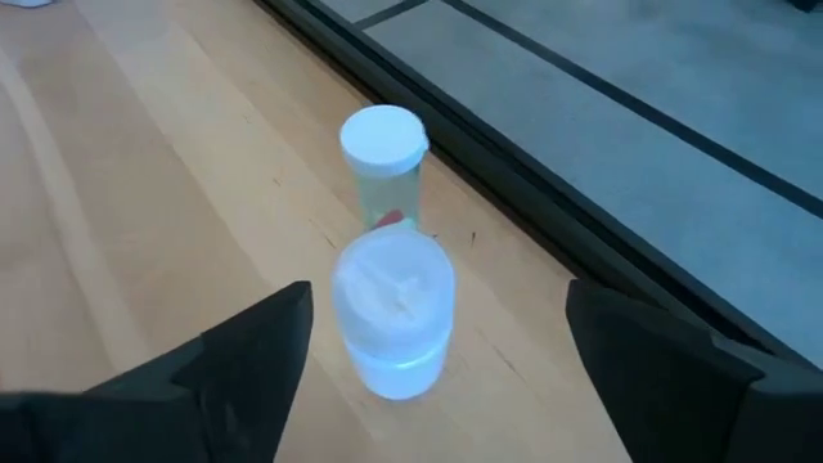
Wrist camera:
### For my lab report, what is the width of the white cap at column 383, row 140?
1.0 inches

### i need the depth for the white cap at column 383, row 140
5.1 inches

